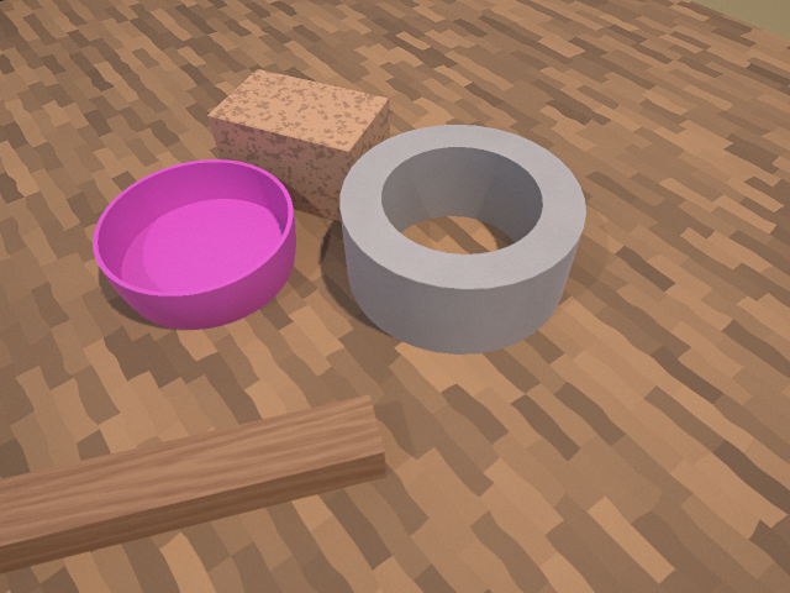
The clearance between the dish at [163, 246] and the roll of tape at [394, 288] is 2.6 cm.
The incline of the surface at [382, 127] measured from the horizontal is 90°.
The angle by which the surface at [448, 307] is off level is 90°.
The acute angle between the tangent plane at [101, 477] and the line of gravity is 90°.
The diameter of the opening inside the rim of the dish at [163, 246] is 9.4 cm.
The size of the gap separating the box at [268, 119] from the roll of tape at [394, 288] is 0.5 cm.
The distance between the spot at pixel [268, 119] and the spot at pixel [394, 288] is 12.6 cm.
